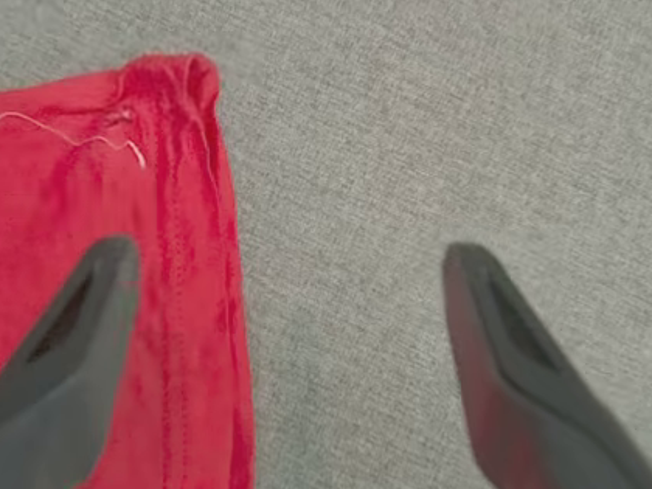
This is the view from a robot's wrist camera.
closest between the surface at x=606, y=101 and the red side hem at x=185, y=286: red side hem at x=185, y=286
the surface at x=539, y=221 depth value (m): 0.231
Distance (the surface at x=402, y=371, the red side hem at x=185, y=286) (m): 0.065
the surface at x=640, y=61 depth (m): 0.245
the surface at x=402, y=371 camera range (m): 0.219
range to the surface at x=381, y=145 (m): 0.225
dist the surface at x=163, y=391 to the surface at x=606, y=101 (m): 0.159
